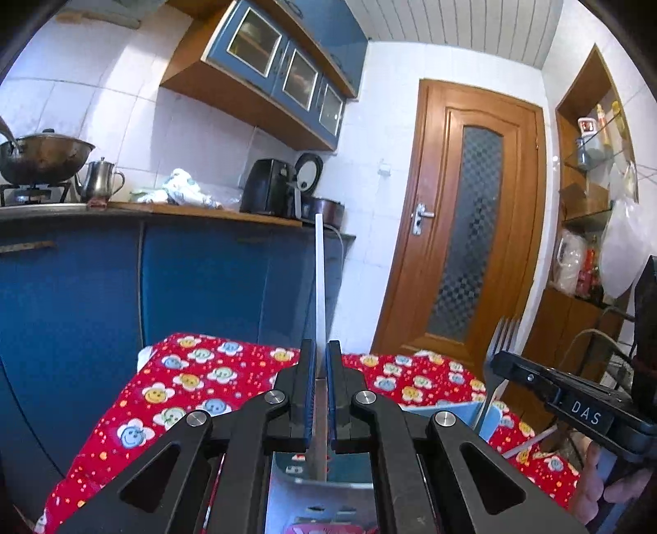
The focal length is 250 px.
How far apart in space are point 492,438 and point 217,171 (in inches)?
53.86

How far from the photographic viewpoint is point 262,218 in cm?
72.6

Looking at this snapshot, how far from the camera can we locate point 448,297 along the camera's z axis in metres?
1.324

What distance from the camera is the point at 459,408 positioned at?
0.173m

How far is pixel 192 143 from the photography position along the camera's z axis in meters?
0.905

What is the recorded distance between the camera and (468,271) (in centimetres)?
126.0

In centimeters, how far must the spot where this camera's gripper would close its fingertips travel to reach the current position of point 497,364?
13.5

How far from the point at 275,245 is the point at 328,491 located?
2.740 ft

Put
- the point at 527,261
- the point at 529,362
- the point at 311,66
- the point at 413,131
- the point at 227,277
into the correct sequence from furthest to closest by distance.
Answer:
the point at 413,131 → the point at 527,261 → the point at 311,66 → the point at 227,277 → the point at 529,362

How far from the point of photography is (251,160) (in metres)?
1.275

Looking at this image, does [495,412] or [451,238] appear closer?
[495,412]

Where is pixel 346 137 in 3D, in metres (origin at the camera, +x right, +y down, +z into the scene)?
(0.152, -0.936, 1.461)

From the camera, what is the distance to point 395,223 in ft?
4.641

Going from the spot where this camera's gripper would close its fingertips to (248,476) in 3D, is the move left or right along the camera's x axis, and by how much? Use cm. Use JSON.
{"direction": "left", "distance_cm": 1.8}

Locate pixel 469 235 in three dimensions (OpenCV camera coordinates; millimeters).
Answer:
(815, -254, 1233)

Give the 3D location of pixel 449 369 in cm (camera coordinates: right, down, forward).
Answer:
(25.4, 17.7, 44.1)

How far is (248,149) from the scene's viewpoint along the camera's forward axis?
1.224 meters

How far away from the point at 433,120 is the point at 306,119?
0.773 metres

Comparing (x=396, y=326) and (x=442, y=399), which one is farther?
(x=396, y=326)

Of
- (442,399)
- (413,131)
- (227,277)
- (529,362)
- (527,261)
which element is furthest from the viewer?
(413,131)

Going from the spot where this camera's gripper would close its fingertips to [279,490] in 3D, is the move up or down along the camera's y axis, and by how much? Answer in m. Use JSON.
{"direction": "down", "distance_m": 0.069}

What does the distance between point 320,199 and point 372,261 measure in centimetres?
48.0

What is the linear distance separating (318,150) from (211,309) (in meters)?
1.310

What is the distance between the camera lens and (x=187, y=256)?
1.798 ft

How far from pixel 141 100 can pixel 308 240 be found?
95.8cm

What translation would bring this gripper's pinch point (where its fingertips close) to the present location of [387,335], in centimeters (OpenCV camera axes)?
(38.9, 29.4, 134.7)

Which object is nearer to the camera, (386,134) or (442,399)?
(442,399)
